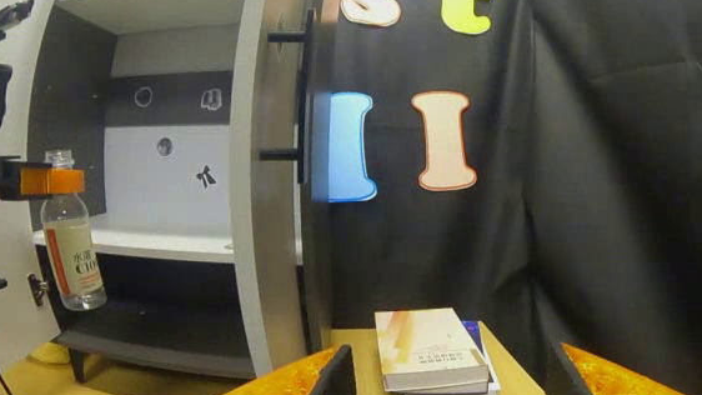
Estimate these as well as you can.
What's the depth to the surface at (215, 128)?
a: 374 mm
b: 816 mm
Answer: b
Which is farther out, the surface at (191, 83) or the surface at (506, 273)?
a: the surface at (506, 273)
b: the surface at (191, 83)
Answer: a
Find the depth of the surface at (605, 11).
a: 1524 mm
b: 5631 mm
c: 2930 mm
d: 793 mm
Answer: d
